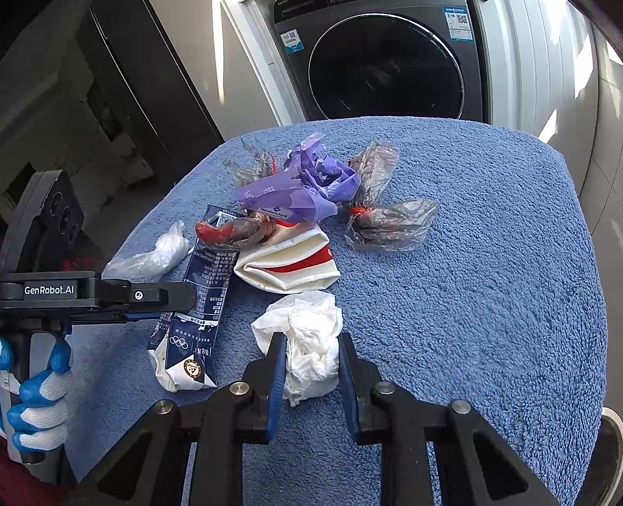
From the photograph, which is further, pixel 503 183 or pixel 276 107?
pixel 276 107

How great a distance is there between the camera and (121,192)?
117.09 inches

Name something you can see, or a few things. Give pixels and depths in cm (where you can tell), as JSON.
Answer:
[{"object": "crumpled tissue", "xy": [311, 340], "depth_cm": 10.9}, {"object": "counter", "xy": [500, 257], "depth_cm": 13.1}, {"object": "milk carton", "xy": [196, 315], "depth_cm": 14.4}, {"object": "flattened cup", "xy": [290, 266], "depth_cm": 15.8}, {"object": "washing machine", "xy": [385, 60]}]

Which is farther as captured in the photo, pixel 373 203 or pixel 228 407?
pixel 373 203

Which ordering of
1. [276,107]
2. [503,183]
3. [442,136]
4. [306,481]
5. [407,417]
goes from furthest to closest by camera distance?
[276,107] → [442,136] → [503,183] → [306,481] → [407,417]

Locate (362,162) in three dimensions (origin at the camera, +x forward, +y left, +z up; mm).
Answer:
(188, -39, 72)

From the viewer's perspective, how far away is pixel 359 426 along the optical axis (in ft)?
0.203

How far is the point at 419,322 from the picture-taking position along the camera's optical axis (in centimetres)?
12.6

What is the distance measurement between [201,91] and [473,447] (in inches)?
45.62

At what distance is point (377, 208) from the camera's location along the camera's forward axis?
16.7cm

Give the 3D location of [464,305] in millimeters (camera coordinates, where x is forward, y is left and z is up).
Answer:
(122, -87, -28)

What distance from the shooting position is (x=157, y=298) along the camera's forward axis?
5.10 inches

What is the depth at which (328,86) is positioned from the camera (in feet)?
2.251

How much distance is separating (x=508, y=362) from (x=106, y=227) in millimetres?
3387

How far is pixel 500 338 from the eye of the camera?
3.99 inches

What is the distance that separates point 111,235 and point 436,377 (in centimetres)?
287.8

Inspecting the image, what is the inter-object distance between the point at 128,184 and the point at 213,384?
152.31 inches

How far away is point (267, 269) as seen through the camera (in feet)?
0.509
